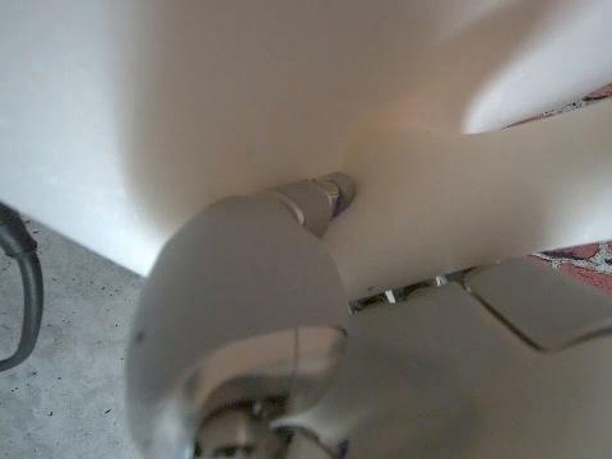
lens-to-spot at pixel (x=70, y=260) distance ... 52.9 centimeters
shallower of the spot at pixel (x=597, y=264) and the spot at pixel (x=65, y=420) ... the spot at pixel (x=597, y=264)
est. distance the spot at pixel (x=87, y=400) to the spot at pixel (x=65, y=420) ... 4.2 centimeters
